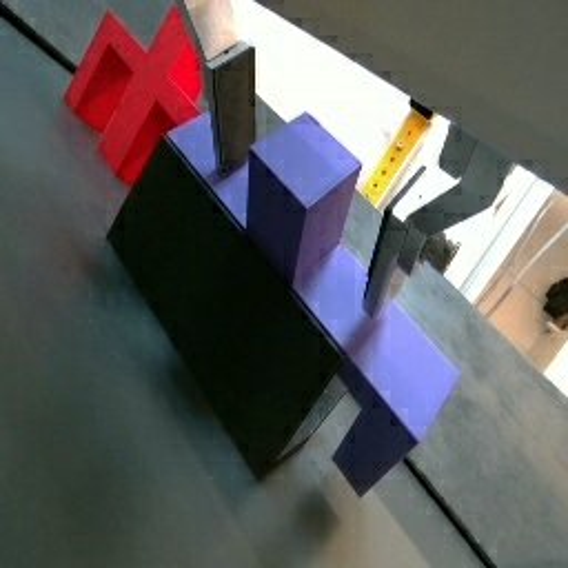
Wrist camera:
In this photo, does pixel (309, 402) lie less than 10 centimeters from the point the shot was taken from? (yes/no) no
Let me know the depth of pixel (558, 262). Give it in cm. approx. 411.7 centimeters
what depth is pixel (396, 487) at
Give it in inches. approx. 10.0 inches
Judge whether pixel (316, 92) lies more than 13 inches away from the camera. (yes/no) yes
